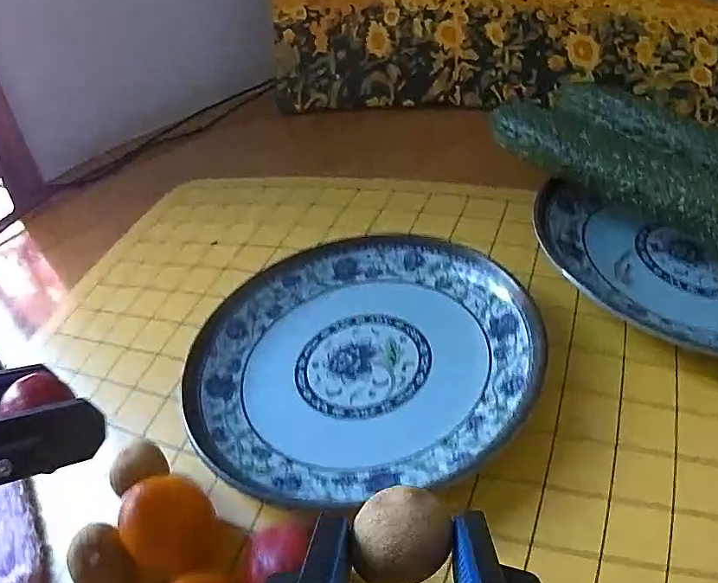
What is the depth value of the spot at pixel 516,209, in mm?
From where the picture was taken, the spot at pixel 516,209 is about 295mm away.
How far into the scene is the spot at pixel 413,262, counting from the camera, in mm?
Looking through the camera, the spot at pixel 413,262 is about 256mm away.
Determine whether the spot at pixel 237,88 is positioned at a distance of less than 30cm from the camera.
no
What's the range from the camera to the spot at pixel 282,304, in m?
The range from the camera to the spot at pixel 282,304 is 0.253m.
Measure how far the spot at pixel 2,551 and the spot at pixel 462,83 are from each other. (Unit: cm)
The distance of the spot at pixel 2,551 from the spot at pixel 462,83 is about 44.9cm.
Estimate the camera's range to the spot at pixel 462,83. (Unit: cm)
The camera sees the spot at pixel 462,83 at a depth of 42.6cm.
